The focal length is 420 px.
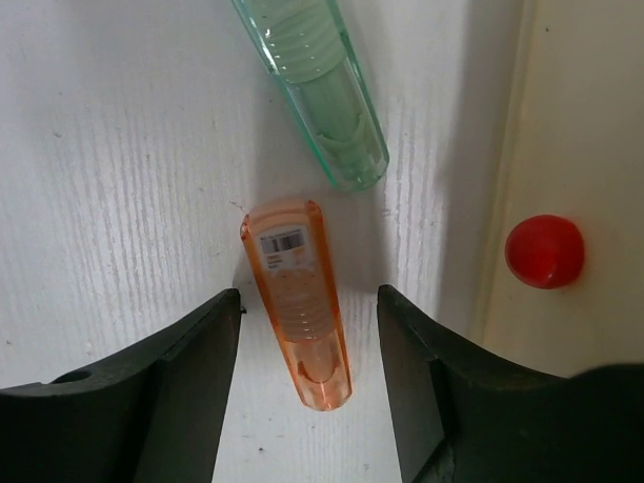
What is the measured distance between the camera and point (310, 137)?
124mm

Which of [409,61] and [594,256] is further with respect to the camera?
[409,61]

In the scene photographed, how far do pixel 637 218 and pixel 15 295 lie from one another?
7.30 inches

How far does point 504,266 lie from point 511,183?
0.028 metres

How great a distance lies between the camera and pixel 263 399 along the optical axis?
0.170 meters

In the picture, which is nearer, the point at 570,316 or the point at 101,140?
the point at 570,316

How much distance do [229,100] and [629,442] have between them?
12.3 centimetres

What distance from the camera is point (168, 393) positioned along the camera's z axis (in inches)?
3.17

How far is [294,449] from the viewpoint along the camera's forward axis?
0.594 ft

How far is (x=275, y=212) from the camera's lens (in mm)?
133

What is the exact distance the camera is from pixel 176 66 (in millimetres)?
122

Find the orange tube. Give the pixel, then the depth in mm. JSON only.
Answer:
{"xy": [296, 302], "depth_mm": 131}

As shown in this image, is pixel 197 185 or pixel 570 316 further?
pixel 197 185

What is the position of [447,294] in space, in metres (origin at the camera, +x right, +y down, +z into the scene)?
(0.047, 0.020, 0.156)

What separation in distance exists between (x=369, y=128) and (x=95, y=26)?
0.274 ft

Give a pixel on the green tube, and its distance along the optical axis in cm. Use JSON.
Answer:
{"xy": [320, 91], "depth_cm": 11.8}

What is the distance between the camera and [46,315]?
0.150 metres

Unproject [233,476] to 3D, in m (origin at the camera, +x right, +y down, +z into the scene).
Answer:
(-0.040, 0.105, 0.185)

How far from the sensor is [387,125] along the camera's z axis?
13.2cm
